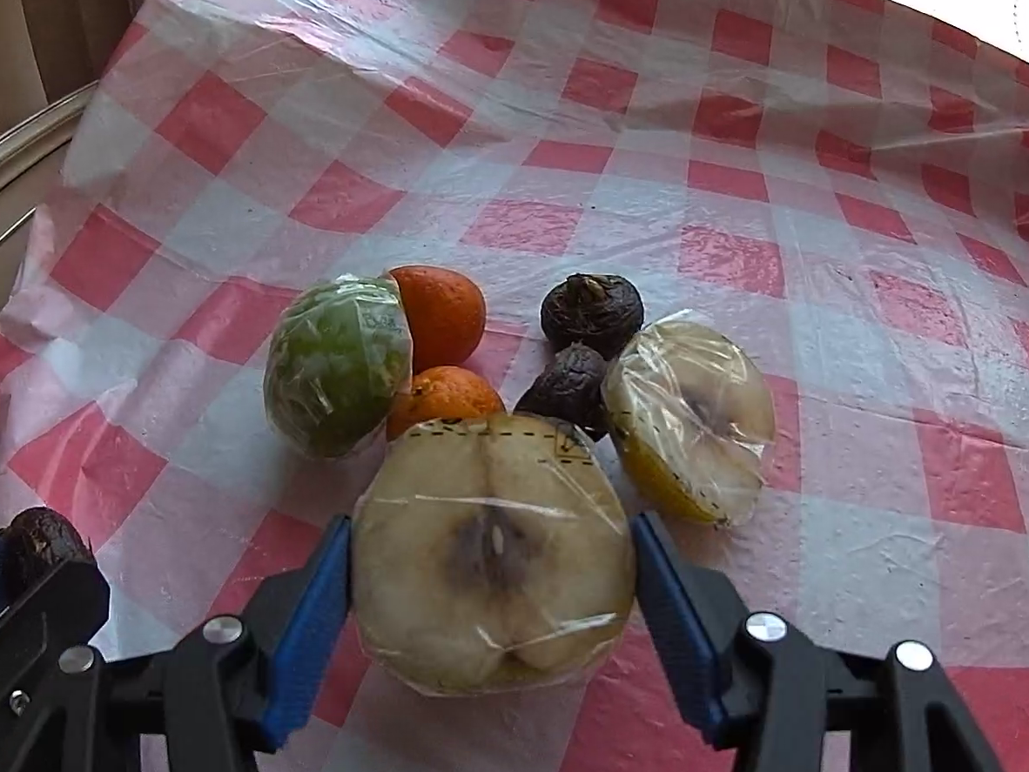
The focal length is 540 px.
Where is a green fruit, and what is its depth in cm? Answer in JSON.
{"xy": [341, 342], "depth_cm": 14.9}
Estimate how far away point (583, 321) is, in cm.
19.6
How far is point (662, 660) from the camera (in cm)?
8.9
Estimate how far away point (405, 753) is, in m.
0.114
